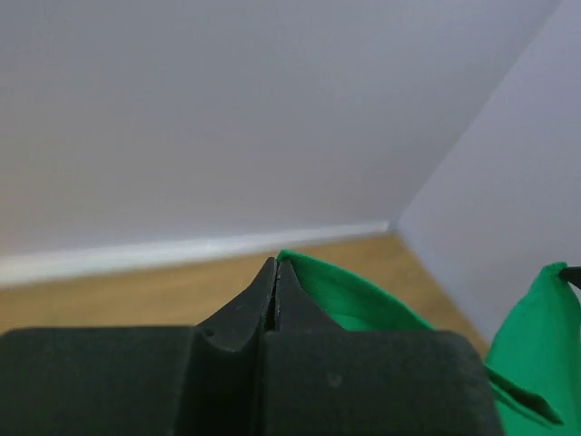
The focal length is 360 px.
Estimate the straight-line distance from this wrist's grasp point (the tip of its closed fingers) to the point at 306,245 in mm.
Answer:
655

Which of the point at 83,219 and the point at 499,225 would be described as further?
the point at 499,225

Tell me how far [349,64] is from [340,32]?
0.183 ft

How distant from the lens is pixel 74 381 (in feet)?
0.101

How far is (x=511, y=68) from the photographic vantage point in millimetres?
744

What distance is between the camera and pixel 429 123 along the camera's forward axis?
760 millimetres

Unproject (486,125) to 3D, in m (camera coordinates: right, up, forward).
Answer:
(0.436, 0.220, 0.796)

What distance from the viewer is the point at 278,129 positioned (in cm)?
59.0

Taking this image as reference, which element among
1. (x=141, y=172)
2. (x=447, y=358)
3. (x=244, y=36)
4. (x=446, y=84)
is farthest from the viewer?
(x=446, y=84)

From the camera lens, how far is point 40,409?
3.0cm

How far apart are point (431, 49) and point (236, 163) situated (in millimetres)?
392

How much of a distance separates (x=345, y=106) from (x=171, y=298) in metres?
0.438

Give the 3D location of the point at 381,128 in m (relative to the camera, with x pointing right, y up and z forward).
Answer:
(0.175, 0.188, 0.704)

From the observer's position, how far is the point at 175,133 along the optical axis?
20.10 inches

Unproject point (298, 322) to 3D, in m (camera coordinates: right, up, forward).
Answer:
(0.001, -0.023, 0.083)

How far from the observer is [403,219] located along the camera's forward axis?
39.53 inches

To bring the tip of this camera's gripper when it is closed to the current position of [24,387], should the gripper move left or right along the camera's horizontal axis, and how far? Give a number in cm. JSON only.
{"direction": "left", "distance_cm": 1.8}

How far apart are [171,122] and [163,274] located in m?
0.258

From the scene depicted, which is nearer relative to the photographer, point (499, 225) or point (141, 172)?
point (141, 172)

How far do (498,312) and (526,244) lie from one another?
16.8 centimetres

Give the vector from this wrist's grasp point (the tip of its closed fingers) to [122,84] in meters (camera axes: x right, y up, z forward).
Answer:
(-0.203, 0.185, 0.281)

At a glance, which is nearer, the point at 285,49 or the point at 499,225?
the point at 285,49

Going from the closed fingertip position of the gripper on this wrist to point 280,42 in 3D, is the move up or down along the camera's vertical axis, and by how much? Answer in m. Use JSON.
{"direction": "up", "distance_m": 0.263}

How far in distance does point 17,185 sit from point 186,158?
8.75 inches

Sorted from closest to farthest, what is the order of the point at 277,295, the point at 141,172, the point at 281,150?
the point at 277,295
the point at 141,172
the point at 281,150

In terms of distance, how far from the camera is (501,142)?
0.771 m

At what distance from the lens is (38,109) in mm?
409
